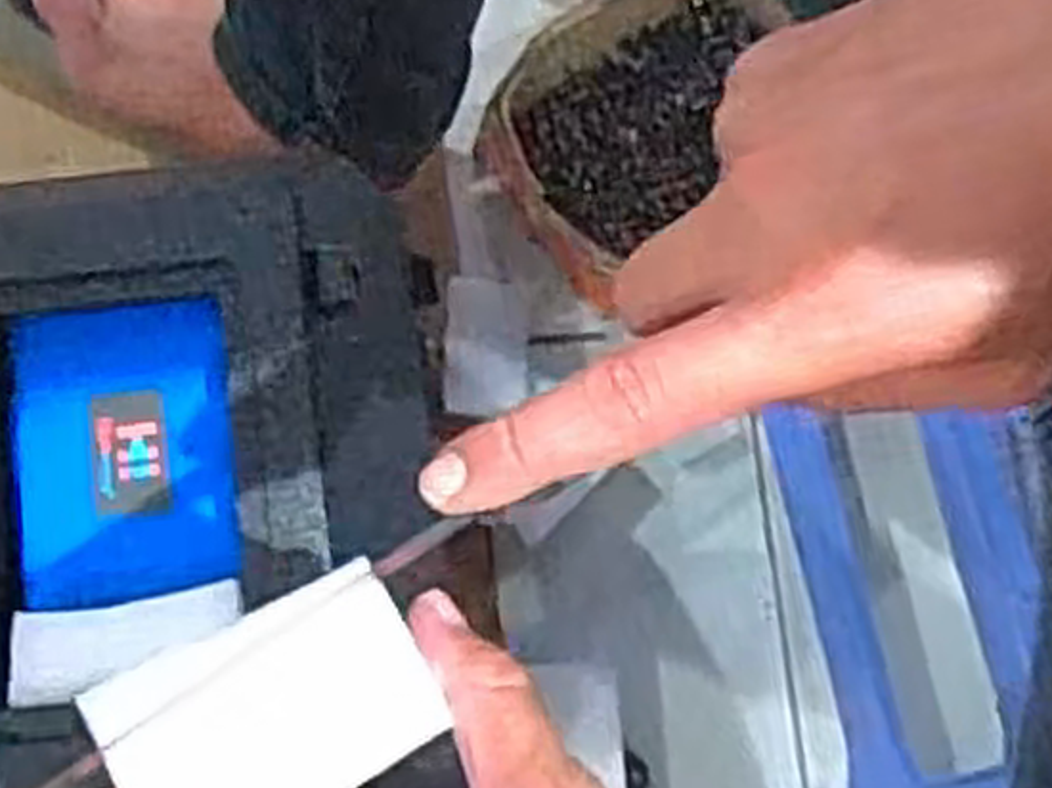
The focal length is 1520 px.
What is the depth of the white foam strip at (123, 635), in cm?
46.6
